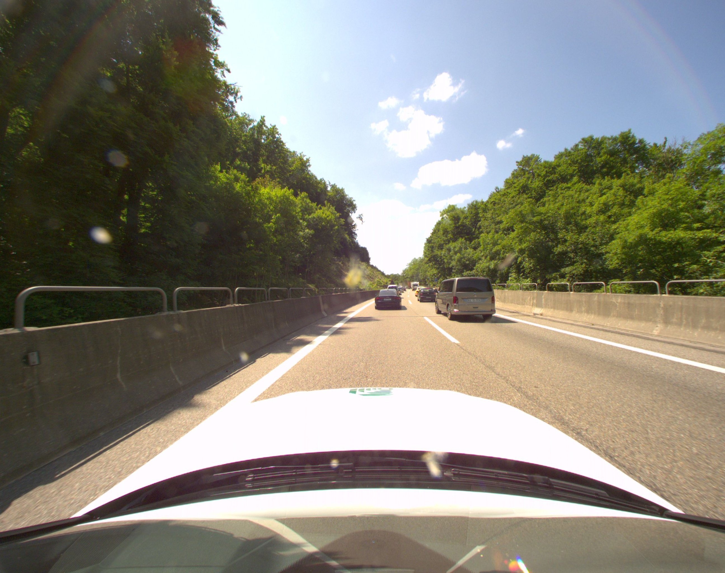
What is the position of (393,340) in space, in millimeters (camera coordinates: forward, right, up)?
(7666, 729, -1564)

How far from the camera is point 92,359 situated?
3.02 m

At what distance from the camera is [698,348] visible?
243 inches

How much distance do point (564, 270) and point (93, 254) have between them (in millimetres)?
28823

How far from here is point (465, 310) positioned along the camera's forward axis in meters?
11.3

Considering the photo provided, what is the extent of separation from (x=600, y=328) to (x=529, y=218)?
17181mm

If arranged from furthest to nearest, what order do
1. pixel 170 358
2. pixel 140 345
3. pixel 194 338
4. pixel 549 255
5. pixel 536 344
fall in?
pixel 549 255 > pixel 536 344 > pixel 194 338 > pixel 170 358 > pixel 140 345

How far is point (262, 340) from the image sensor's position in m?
6.96

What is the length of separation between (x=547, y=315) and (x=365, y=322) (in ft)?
28.4

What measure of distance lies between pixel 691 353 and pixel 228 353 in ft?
31.9

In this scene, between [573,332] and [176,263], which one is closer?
[573,332]

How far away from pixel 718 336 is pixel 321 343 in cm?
955

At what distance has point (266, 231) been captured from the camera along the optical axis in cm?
3051

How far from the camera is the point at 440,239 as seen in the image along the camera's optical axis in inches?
2482

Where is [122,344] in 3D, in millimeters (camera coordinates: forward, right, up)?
(3419, -3087, -745)

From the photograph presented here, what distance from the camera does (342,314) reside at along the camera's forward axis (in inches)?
630

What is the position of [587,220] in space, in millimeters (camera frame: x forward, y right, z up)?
(23202, 18825, 5412)

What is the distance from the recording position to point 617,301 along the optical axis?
30.3 feet

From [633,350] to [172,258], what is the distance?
947 inches

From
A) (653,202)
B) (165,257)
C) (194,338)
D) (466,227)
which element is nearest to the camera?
(194,338)

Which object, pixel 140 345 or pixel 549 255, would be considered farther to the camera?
pixel 549 255

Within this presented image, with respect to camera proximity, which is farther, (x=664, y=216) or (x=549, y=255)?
(x=549, y=255)

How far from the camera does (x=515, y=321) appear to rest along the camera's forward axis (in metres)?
11.4
